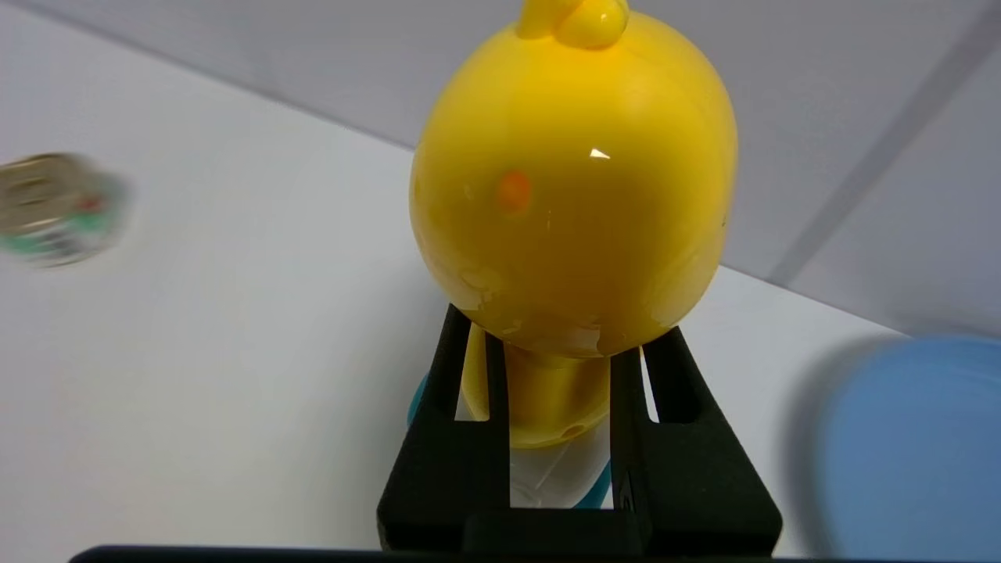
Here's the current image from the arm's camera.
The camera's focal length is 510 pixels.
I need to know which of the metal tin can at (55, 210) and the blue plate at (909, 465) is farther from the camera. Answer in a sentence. That would be the metal tin can.
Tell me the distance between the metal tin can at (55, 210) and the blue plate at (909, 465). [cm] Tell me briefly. Close to 51.0 centimetres.
